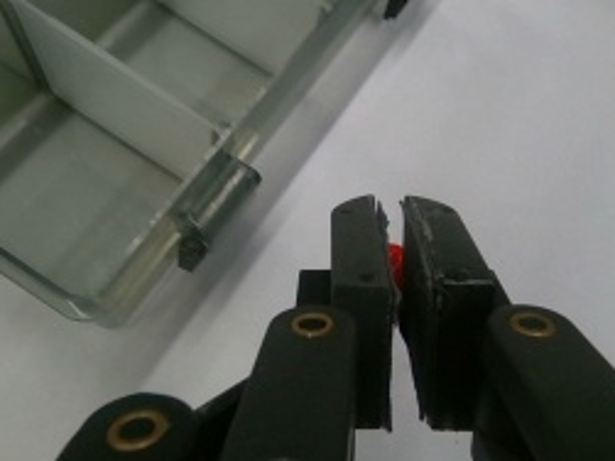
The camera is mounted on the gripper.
**Camera distance of point x=236, y=64 (millimetres)?**
About 182 millimetres.

**what is distance between point x=214, y=305 and point x=530, y=442
(Unit: millimetres)**
Roughly 109 millimetres.

**What distance separates point x=45, y=84 from the camera (millimetres)?**
Maybe 161 millimetres.

**In the actual world, point x=236, y=64 is how far from point x=336, y=378 (millimetres)?**
Approximately 144 millimetres.

**For this image, determine the depth of point x=106, y=351. (Unit: millimetres)**
About 146 millimetres from the camera.

**Work out how far point x=530, y=442 is from the camera's viewpoint. (Unit: millimetres)**
Somewhere near 60 millimetres.

